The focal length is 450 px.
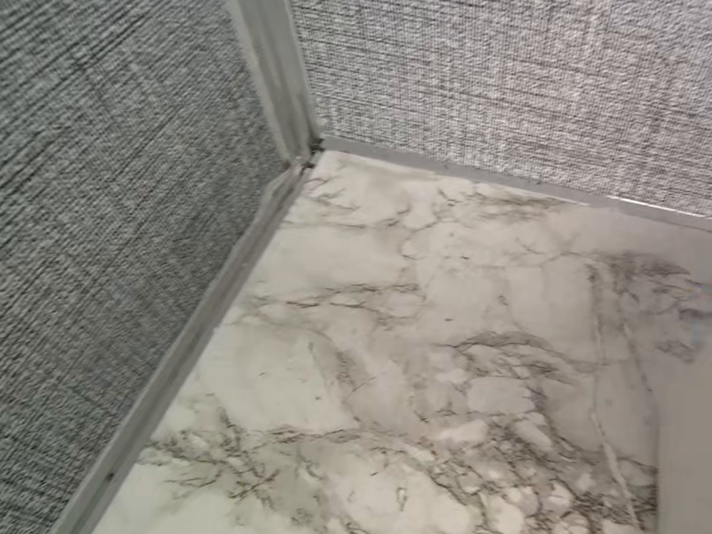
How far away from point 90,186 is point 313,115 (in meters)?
0.278

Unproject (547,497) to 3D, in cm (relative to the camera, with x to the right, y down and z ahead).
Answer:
(14.5, 16.6, 30.9)

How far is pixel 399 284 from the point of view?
45.7cm

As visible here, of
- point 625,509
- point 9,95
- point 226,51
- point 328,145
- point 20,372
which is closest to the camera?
point 625,509

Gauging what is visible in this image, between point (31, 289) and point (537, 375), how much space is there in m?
0.389

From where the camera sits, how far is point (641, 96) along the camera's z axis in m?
0.432

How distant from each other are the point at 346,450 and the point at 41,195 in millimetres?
273

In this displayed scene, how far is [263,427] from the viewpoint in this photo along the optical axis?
0.392 metres

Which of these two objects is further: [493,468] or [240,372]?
[240,372]

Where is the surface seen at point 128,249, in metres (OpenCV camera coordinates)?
(-0.189, -0.009, 0.467)

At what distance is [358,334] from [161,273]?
0.666 feet

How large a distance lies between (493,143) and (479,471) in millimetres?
366

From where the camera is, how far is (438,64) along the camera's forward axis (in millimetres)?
517

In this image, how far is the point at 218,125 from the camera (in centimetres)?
54.3

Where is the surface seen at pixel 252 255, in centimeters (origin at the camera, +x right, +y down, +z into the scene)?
(-9.7, -0.7, 50.8)

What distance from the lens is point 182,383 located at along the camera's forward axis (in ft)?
1.420

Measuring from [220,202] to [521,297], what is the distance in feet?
1.125

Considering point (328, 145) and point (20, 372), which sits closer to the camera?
point (20, 372)

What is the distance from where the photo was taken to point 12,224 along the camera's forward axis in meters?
0.381

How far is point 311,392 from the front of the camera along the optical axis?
404 mm

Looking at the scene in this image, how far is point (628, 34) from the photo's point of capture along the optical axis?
1.335ft

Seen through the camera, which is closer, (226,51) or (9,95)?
(9,95)

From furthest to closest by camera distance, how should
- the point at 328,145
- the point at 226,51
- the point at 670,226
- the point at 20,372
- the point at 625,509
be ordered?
the point at 328,145
the point at 226,51
the point at 670,226
the point at 20,372
the point at 625,509
